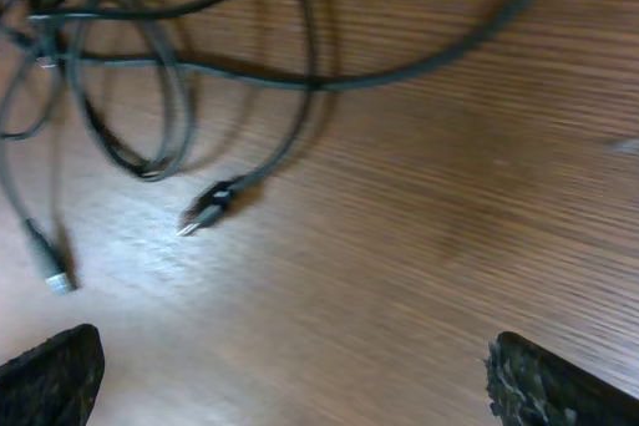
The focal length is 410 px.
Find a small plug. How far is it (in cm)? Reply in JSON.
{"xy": [47, 258], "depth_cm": 24.2}
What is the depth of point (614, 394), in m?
0.064
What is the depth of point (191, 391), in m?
0.208
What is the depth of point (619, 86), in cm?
10.7
